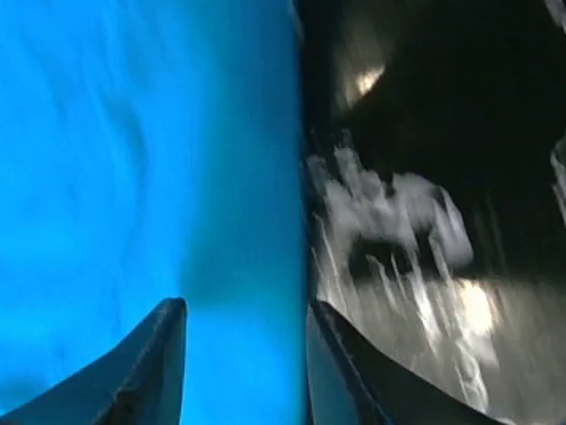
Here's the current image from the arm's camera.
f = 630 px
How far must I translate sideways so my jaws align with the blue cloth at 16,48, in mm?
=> 61 left
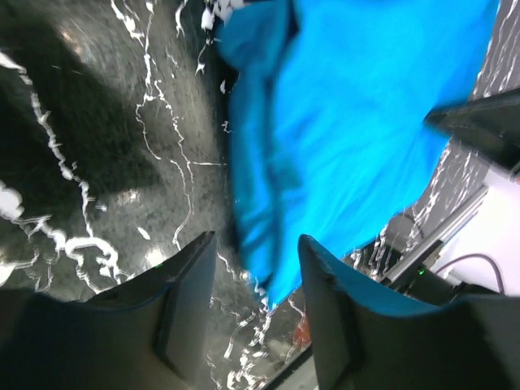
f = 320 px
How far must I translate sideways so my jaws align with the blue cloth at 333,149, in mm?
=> 45 right
